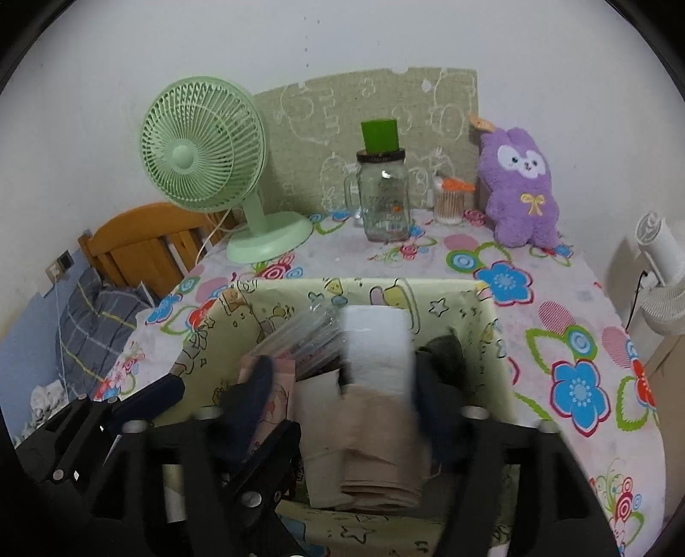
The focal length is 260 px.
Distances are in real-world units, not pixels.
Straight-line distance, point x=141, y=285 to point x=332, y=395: 98 cm.
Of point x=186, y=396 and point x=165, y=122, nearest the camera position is point x=186, y=396.
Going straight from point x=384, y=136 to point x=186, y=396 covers 36 cm.
